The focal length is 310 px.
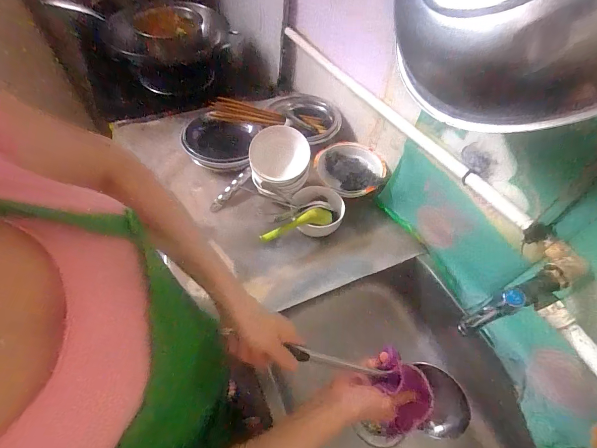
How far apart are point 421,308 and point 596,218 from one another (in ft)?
1.127

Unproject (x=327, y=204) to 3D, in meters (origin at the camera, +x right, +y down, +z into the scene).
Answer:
(0.057, -0.038, 0.612)

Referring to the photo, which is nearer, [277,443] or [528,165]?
[277,443]

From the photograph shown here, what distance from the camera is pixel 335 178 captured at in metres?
0.679

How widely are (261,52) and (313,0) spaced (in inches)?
8.18

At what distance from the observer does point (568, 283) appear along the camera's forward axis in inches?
14.06

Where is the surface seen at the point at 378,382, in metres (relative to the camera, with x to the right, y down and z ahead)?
(0.105, 0.207, 0.408)

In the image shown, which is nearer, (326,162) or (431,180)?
(431,180)

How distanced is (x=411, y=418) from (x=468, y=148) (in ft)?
1.300

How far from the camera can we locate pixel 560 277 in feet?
1.186

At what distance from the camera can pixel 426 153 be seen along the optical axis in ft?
1.764

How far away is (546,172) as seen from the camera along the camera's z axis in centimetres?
39.4

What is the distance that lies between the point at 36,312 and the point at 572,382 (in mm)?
626

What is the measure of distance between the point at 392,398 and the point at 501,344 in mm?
238

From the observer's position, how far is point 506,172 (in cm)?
44.0

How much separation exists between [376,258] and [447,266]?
0.433 ft

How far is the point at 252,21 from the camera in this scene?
82.6 centimetres

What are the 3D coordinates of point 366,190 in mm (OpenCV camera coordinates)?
(140, -69, 638)

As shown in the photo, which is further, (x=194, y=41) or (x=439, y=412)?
(x=194, y=41)

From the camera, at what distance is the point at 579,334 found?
1.109 feet

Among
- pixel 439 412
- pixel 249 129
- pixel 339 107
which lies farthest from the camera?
pixel 339 107

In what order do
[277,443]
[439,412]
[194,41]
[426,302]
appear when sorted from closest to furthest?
[277,443] → [439,412] → [426,302] → [194,41]

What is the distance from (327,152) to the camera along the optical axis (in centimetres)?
69.4
